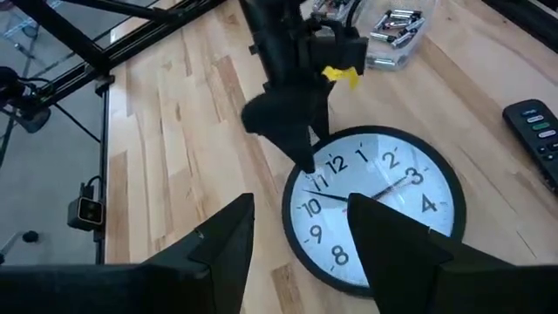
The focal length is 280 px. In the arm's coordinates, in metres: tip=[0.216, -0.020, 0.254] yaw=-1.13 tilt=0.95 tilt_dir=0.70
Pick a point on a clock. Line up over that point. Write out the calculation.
Clock: pixel (377, 162)
Spot straight below the gripper: (364, 285)
Offset right in the image: about 0.038 m
Offset up in the image: about 0.123 m
Image right, in the arm's axes = (cos(yaw), sin(yaw)) = (cos(-1.13), sin(-1.13)) = (0.427, -0.904)
Image up, in the arm's axes = (-sin(yaw), cos(yaw)) = (0.904, 0.427)
Move = offset right * image right + offset up * image up = 0.038 * (0.427, -0.904) + 0.123 * (0.904, 0.427) = (0.127, 0.018) m
Goal = tip + move = (0.216, -0.020) + (0.127, 0.018) = (0.343, -0.002) m
Distance to move = sqrt(0.127^2 + 0.018^2) = 0.128 m
Lined up before moving (within 0.02 m)? 0.128 >= 0.02, so no
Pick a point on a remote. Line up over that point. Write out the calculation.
Remote: pixel (529, 118)
Spot straight below the gripper: (364, 285)
Offset right in the image: about 0.211 m
Offset up in the image: about 0.162 m
Image right, in the arm's axes = (cos(yaw), sin(yaw)) = (cos(-1.13), sin(-1.13)) = (0.427, -0.904)
Image up, in the arm's axes = (-sin(yaw), cos(yaw)) = (0.904, 0.427)
Move = offset right * image right + offset up * image up = 0.211 * (0.427, -0.904) + 0.162 * (0.904, 0.427) = (0.237, -0.122) m
Goal = tip + move = (0.216, -0.020) + (0.237, -0.122) = (0.453, -0.142) m
Distance to move = sqrt(0.237^2 + (-0.122)^2) = 0.267 m
Lined up before moving (within 0.02 m)? 0.267 >= 0.02, so no
